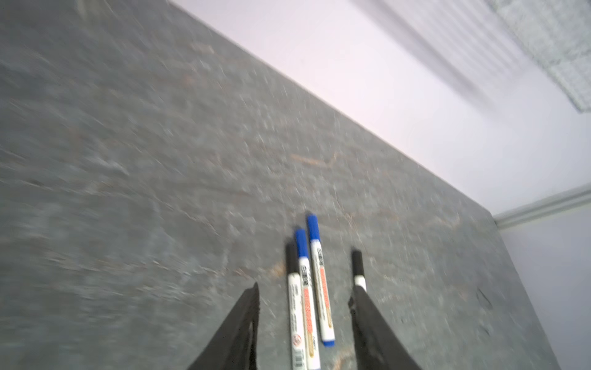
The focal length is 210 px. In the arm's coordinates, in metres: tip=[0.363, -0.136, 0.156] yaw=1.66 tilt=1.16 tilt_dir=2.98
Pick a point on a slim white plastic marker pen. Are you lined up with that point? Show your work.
Slim white plastic marker pen: at (327, 329)
Where the gripper would land if it went straight down: (221, 324)
Offset right in the picture: about 0.109 m
Offset up in the picture: about -0.002 m
Picture right, in the arm's axes = (cos(yaw), sin(yaw)) = (cos(1.66), sin(1.66)) = (-0.089, 0.996)
Picture up, in the arm's axes = (-sin(yaw), cos(yaw)) = (-0.996, -0.089)
Move = offset right * picture right + offset up * picture up = 0.109 * (-0.089, 0.996) + (-0.002) * (-0.996, -0.089) = (-0.008, 0.109) m
Goal = tip + move = (0.363, -0.136) + (-0.008, 0.109) = (0.355, -0.027) m
Distance to move = sqrt((-0.008)^2 + 0.109^2) = 0.109 m
Lined up (within 0.02 m)? 0.109 >= 0.02, so no
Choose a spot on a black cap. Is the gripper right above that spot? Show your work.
Black cap: at (355, 256)
Where the gripper would land if it went straight down: (221, 324)
Offset right in the picture: about 0.169 m
Offset up in the picture: about 0.080 m
Picture right, in the arm's axes = (cos(yaw), sin(yaw)) = (cos(1.66), sin(1.66)) = (-0.089, 0.996)
Picture up, in the arm's axes = (-sin(yaw), cos(yaw)) = (-0.996, -0.089)
Move = offset right * picture right + offset up * picture up = 0.169 * (-0.089, 0.996) + 0.080 * (-0.996, -0.089) = (-0.095, 0.161) m
Goal = tip + move = (0.363, -0.136) + (-0.095, 0.161) = (0.268, 0.025) m
Distance to move = sqrt((-0.095)^2 + 0.161^2) = 0.187 m
Lined up (within 0.02 m)? 0.187 >= 0.02, so no
